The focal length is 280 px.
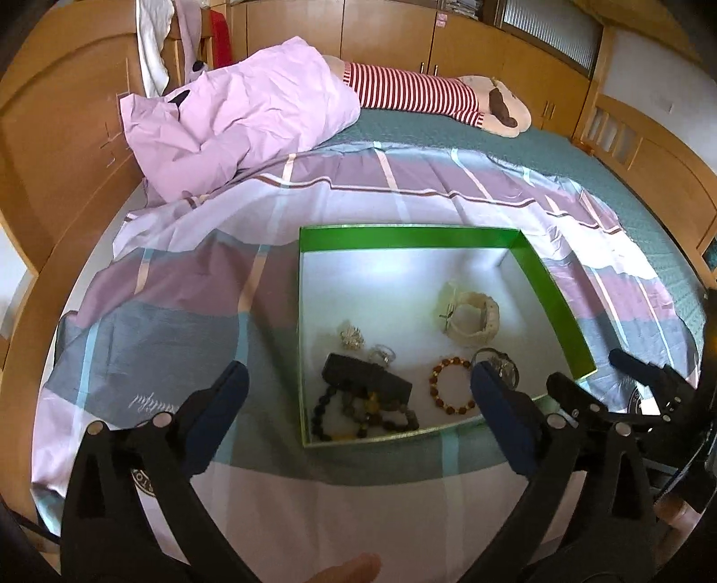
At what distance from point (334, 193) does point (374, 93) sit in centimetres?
61.0

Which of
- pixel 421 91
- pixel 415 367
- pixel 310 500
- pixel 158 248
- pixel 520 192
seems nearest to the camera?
pixel 310 500

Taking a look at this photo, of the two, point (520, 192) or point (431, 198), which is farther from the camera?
point (520, 192)

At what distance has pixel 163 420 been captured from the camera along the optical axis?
2.43 inches

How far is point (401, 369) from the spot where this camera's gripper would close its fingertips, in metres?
0.14

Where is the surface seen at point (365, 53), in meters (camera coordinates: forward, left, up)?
(0.826, -0.030, 0.949)

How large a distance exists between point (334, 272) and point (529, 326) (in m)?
0.25

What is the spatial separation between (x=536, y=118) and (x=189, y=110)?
157.4 centimetres

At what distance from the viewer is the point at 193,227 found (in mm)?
329

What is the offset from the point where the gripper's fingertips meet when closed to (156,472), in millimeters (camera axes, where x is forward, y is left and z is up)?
(-87, 51, -12)

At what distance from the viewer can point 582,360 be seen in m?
0.21

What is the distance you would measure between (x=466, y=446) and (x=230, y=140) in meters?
0.55

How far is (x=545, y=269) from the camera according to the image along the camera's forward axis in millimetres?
266

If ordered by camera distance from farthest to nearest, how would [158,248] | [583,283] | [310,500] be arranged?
[583,283]
[158,248]
[310,500]

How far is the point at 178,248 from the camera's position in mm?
314

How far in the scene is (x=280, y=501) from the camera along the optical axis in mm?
171

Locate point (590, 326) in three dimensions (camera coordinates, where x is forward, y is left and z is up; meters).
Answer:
(0.300, -0.349, -0.060)

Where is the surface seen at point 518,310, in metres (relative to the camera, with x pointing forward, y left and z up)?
(0.313, -0.207, -0.031)

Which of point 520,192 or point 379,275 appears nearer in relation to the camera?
point 379,275

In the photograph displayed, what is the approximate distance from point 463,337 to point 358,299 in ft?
0.40

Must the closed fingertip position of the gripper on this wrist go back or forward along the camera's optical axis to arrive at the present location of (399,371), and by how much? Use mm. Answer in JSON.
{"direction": "forward", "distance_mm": 127}

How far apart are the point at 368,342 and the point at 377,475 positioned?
5.20 inches

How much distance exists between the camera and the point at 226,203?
37.0 cm

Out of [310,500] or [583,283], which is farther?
[583,283]

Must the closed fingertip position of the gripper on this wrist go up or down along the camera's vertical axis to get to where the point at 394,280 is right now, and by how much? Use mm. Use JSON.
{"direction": "up", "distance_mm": 41}

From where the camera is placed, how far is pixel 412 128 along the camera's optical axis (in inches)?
27.99

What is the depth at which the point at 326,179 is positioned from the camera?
0.45 m
